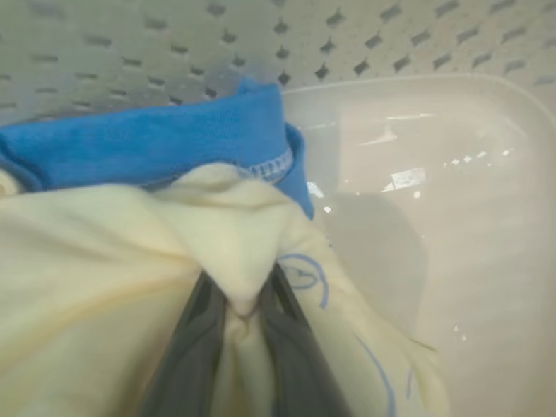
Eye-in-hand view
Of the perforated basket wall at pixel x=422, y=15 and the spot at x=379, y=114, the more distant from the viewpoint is the spot at x=379, y=114.
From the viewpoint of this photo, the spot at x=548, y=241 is 12.0 centimeters away.
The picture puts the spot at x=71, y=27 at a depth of 8.5 centimeters.
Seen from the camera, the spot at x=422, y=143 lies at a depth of 14.2 centimeters.
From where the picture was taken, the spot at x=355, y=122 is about 14.1 centimeters away.
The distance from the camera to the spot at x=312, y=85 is 13.6 centimeters.
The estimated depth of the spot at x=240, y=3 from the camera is 9.8 centimeters.
